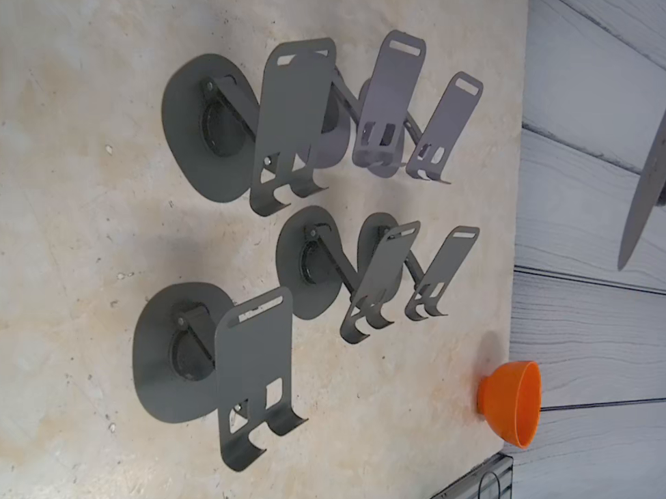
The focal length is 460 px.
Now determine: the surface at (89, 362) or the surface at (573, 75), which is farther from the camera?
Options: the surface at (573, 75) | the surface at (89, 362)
the surface at (573, 75)
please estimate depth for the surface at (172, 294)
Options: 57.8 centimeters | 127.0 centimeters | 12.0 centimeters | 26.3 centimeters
26.3 centimeters
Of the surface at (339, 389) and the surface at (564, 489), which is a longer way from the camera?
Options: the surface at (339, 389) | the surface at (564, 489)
the surface at (564, 489)
